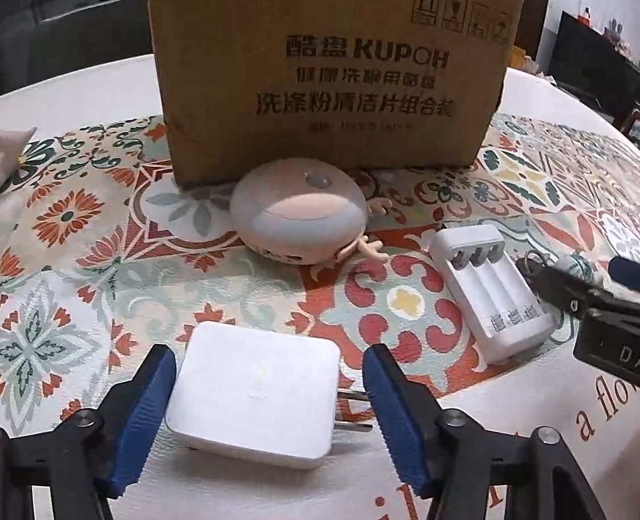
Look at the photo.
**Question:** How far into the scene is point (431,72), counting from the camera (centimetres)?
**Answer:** Depth: 18.6cm.

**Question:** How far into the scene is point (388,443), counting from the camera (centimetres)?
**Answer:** Depth: 8.9cm.

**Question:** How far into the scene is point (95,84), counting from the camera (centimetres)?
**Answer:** Depth: 35.8cm.

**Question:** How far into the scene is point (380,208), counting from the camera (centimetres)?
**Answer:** Depth: 19.4cm.

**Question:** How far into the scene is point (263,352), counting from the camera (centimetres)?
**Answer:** Depth: 11.5cm.

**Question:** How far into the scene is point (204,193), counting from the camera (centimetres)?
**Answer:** Depth: 20.5cm.

